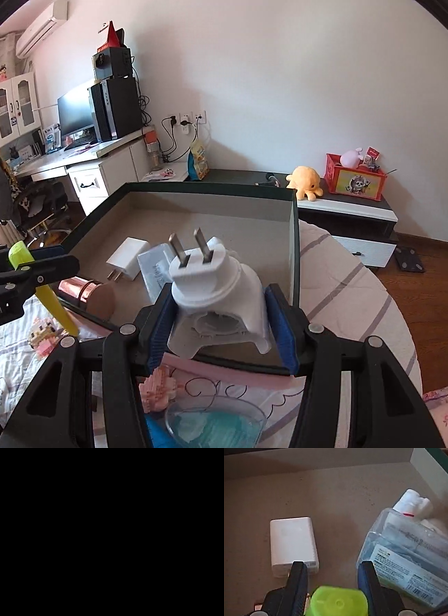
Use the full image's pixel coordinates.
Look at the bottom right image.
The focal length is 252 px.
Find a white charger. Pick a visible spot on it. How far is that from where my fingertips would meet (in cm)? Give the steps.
Where the fingertips would meet: at (329, 570), depth ≈ 13.1 cm
White charger: at (293, 545), depth ≈ 21.1 cm
Forward = object depth - fingertip depth = 21.1 - 13.1 = 8.0 cm
Right of the fingertips ≈ -3.1 cm
Down from the fingertips ≈ 0.0 cm
Total distance = √(forward² + right² + down²) = √(8.0² + (-3.1)² + 0.0²) = 8.6 cm
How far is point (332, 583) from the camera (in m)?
0.210
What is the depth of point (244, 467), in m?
0.293
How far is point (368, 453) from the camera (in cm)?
33.0
